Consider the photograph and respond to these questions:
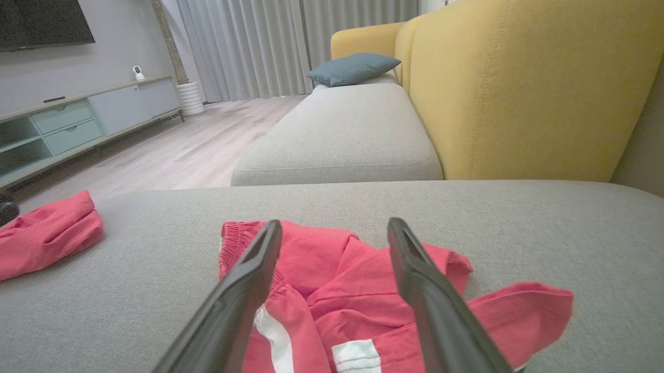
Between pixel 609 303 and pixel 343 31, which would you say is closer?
pixel 609 303

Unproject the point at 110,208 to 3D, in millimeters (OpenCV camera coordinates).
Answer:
(-450, 43, 518)

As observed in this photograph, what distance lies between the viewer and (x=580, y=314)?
210 mm

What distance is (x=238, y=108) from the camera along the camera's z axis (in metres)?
3.388

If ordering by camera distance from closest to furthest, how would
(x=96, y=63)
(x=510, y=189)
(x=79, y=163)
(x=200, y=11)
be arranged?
(x=510, y=189) → (x=79, y=163) → (x=96, y=63) → (x=200, y=11)

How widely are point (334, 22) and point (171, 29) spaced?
2004 millimetres

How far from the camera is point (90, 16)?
92.91 inches

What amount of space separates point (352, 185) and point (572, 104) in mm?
408

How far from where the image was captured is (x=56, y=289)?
12.27 inches

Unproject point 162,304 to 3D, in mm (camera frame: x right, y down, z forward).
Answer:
(-183, 128, 270)

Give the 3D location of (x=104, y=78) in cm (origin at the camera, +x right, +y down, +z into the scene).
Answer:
(-216.2, -103.2, 248.6)

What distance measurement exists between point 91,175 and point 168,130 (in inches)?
41.77

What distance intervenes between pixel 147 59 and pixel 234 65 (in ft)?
3.607

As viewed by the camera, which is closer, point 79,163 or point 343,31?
point 79,163

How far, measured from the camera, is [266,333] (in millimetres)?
184

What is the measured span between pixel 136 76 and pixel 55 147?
4.344 ft

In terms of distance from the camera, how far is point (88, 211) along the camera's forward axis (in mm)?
433

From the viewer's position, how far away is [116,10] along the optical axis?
261.4cm

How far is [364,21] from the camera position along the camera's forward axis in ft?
10.989

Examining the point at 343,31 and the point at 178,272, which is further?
the point at 343,31

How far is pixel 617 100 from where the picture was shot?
44.2 cm

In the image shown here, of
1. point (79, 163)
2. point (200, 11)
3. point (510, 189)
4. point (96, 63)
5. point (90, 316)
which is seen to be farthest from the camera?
point (200, 11)

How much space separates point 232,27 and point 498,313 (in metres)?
4.278
